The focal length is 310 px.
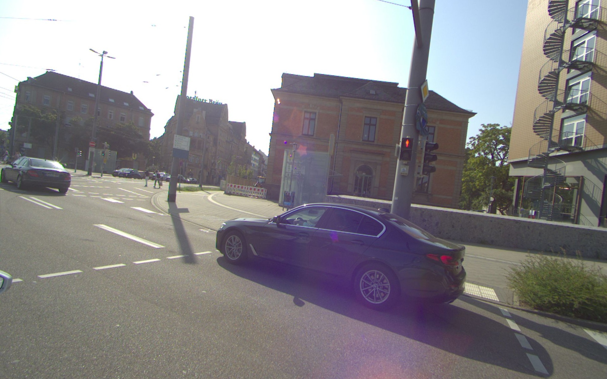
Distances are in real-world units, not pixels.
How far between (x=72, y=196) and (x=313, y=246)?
14.2 meters

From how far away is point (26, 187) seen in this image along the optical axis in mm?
13423

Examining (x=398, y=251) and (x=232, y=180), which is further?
(x=232, y=180)

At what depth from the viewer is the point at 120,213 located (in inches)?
446

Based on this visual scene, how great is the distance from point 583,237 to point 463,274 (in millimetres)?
13830

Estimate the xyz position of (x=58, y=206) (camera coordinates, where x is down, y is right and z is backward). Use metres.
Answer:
(0.28, -8.63, -10.91)

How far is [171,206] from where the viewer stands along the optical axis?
16293 mm

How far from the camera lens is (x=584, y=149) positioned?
88.3 feet

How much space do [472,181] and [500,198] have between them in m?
26.3

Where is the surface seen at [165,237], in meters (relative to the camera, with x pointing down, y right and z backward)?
(1.01, -3.65, -8.17)

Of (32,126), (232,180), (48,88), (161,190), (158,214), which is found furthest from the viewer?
(48,88)

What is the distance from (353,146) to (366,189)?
435cm

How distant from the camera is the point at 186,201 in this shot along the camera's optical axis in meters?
19.8

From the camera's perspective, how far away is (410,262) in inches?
172

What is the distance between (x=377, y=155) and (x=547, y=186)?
14.9 metres

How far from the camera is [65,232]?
7088mm

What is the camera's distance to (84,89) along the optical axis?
71722mm

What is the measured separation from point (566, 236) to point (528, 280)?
9852 mm

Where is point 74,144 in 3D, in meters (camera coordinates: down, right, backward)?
(-10.74, -47.65, -64.56)

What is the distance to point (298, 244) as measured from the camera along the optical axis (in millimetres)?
5318

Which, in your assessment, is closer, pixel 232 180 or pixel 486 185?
pixel 232 180

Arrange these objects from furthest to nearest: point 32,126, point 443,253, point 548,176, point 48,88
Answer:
point 48,88
point 32,126
point 548,176
point 443,253

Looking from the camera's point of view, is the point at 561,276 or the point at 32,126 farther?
the point at 32,126
